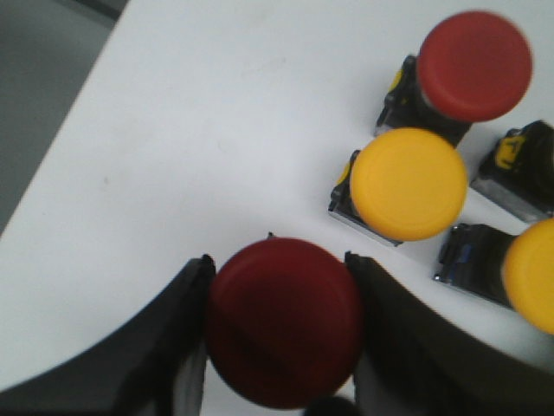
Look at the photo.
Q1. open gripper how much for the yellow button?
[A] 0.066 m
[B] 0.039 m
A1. [B]

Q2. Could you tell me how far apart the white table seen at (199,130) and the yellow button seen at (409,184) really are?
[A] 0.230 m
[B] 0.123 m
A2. [B]

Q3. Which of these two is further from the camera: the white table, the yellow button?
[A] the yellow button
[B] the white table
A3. [B]

